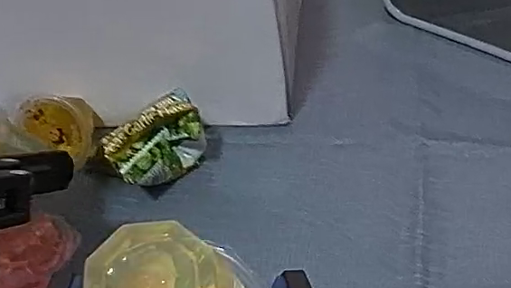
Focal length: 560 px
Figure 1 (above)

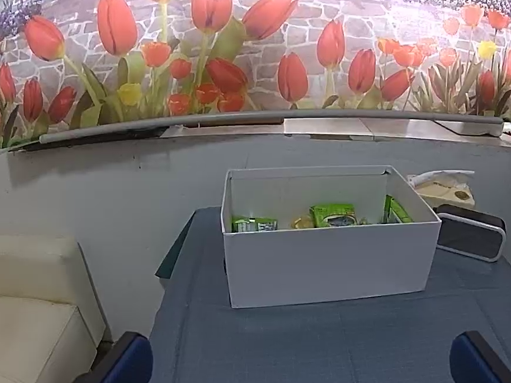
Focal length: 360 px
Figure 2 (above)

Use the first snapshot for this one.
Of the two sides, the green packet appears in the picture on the left.
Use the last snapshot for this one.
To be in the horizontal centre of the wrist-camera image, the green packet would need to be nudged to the left.
